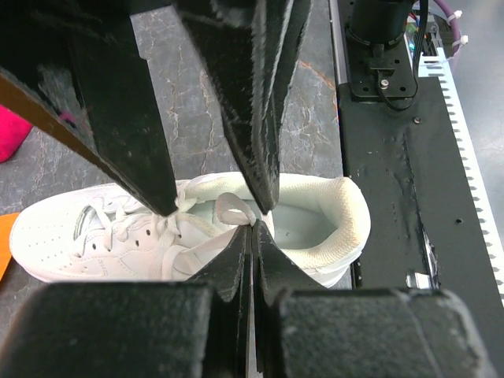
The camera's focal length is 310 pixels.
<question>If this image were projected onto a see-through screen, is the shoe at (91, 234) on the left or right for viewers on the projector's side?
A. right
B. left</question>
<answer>B.</answer>
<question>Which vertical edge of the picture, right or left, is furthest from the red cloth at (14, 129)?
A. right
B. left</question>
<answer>A.</answer>
